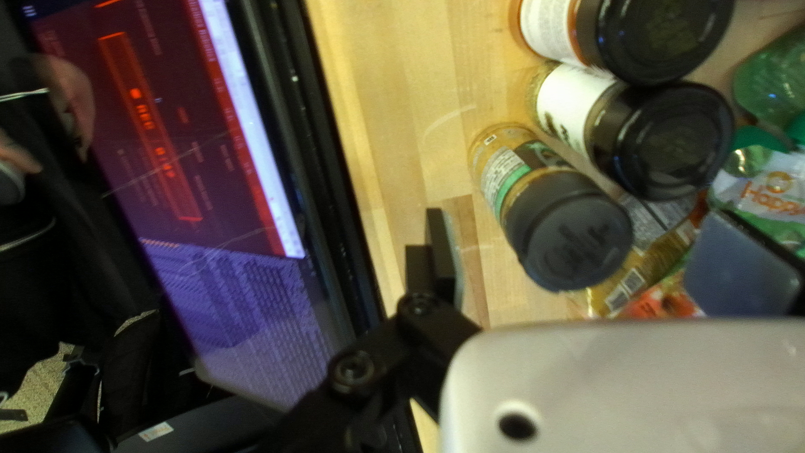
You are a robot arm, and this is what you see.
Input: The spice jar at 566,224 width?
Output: Something like 40 millimetres.
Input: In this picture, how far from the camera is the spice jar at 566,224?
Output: Around 165 millimetres.
